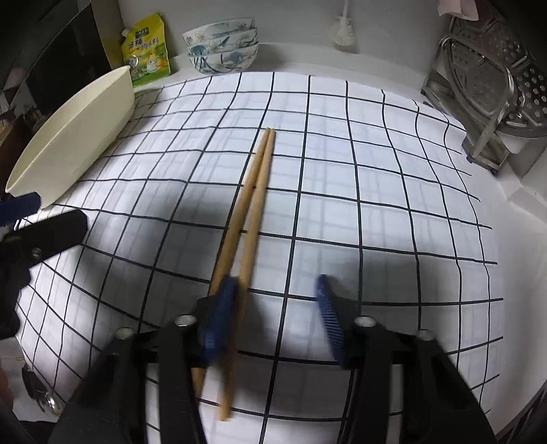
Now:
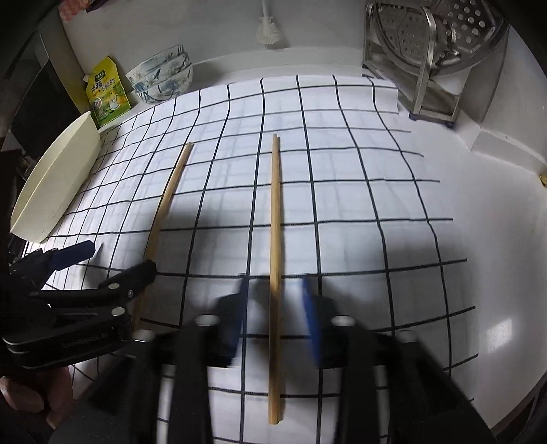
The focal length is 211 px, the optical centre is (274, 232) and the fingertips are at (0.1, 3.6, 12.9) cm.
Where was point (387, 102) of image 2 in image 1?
[453, 140]
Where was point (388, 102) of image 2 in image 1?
[454, 140]
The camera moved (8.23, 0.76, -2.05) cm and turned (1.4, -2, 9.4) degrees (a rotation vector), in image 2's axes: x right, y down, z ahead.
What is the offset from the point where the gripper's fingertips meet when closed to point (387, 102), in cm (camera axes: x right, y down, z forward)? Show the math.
In image 1: (453, 140)
Lens distortion: too large to triangulate
Depth by eye ≈ 20.0 cm
Right of the camera ≈ 14.2 cm
Down from the camera ≈ -16.4 cm
From the fingertips = (right, down, depth) − fingertips = (14.2, -16.4, 20.0) − (0.1, 3.6, 12.9) = (14.1, -20.0, 7.1) cm
Between the fingers? no
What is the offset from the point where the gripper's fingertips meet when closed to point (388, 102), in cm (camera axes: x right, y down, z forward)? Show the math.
In image 1: (454, 140)
Lens distortion: too large to triangulate
Depth by eye ≈ 19.9 cm
Right of the camera ≈ 14.4 cm
Down from the camera ≈ -16.5 cm
From the fingertips = (right, down, depth) − fingertips = (14.4, -16.5, 19.9) − (0.1, 3.6, 12.9) = (14.3, -20.1, 7.0) cm
Between the fingers? no
